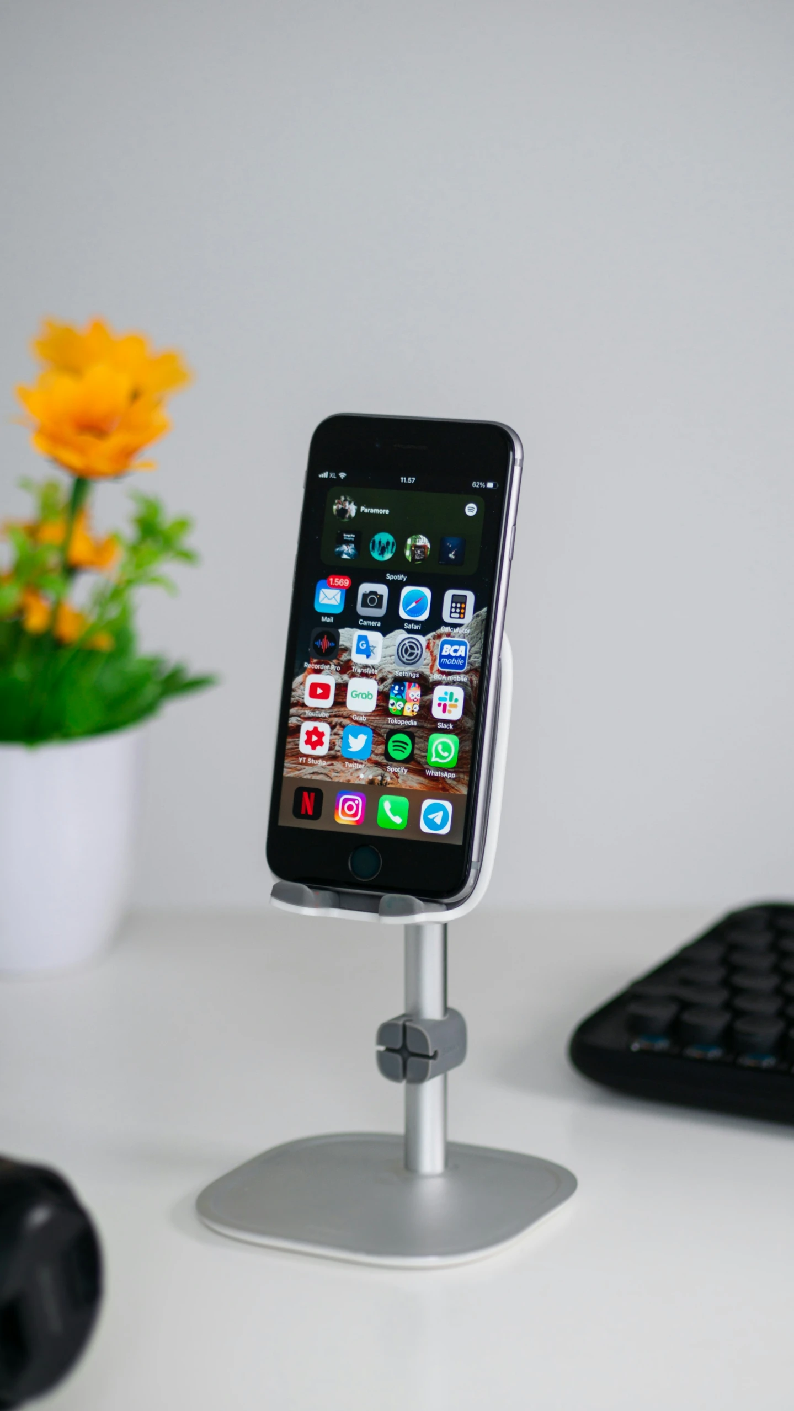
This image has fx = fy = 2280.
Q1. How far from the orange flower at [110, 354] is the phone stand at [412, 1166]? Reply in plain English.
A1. 10.3 inches or so.

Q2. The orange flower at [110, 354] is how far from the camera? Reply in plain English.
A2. Roughly 27.1 inches from the viewpoint.

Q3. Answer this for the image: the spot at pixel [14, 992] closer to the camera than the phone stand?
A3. no

